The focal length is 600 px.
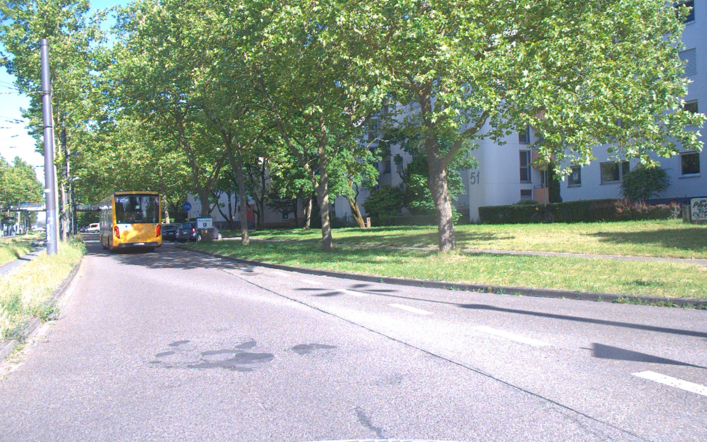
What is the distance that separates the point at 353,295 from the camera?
12495 millimetres

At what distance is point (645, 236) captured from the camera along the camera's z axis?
22.1m

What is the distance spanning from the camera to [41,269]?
50.3 feet

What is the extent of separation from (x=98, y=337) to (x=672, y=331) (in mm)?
7743

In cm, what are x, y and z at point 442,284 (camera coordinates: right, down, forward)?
(209, 142, 1398)

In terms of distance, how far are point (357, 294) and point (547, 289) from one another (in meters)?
3.87

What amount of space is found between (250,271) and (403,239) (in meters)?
13.1

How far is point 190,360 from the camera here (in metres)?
6.90

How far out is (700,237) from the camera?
20.5 m

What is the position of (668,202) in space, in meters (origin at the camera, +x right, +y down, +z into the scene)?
(15.86, -0.88, 30.10)

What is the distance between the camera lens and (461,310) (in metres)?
10.1

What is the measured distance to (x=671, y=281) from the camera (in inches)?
454

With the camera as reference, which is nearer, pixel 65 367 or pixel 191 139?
pixel 65 367

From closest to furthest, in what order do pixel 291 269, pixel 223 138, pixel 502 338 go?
pixel 502 338
pixel 291 269
pixel 223 138

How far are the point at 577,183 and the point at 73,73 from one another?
103 ft

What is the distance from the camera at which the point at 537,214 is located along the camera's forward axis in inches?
1480

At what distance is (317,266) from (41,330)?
9.98 m

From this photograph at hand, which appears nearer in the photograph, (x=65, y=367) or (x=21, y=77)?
(x=65, y=367)

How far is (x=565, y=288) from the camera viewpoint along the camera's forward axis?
38.8ft

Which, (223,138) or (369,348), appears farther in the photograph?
(223,138)

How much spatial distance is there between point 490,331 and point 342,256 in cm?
1369

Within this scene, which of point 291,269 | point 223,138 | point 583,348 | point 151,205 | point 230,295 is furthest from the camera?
point 223,138

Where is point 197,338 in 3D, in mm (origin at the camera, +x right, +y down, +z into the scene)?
(-2116, 1514, 8172)
